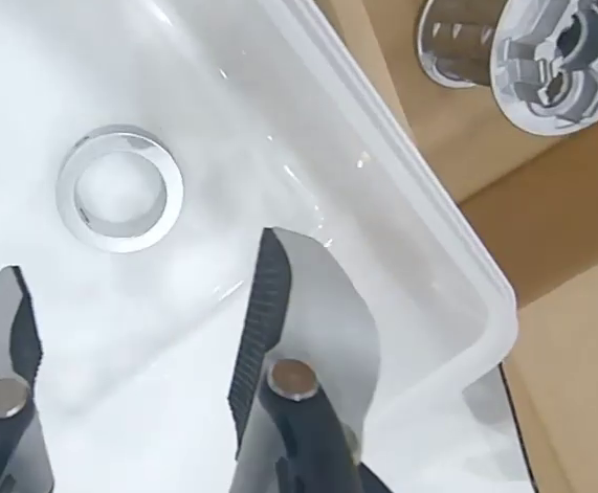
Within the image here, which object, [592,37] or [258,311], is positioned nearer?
[258,311]

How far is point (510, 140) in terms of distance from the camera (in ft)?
0.852

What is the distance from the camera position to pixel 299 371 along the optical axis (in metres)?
0.094

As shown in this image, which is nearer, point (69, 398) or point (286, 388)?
point (286, 388)

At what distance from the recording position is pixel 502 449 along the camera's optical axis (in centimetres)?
38.5

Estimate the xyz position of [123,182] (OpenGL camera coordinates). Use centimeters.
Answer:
(-7.3, 2.5, -20.4)

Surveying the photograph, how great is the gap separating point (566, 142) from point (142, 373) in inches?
9.22

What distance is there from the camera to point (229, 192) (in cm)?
22.3

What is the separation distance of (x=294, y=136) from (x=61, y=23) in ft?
0.337

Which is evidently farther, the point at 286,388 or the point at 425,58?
the point at 425,58

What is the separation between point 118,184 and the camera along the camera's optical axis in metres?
0.204

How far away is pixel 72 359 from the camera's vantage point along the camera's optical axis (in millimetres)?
238

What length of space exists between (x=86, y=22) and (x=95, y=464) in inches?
9.12

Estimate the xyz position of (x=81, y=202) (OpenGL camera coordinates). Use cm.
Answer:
(-9.2, 1.7, -20.2)

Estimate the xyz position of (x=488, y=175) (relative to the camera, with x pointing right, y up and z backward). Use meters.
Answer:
(0.087, 0.032, -0.265)

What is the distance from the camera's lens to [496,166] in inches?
10.38

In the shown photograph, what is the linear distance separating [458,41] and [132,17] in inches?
4.73

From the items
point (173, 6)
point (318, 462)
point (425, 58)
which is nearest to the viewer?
point (318, 462)

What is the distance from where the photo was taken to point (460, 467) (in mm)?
382

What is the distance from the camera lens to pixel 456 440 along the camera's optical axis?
36.5 cm

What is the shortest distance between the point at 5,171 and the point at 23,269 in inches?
1.88

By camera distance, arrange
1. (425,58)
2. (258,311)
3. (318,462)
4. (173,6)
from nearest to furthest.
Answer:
(318,462) < (258,311) < (173,6) < (425,58)
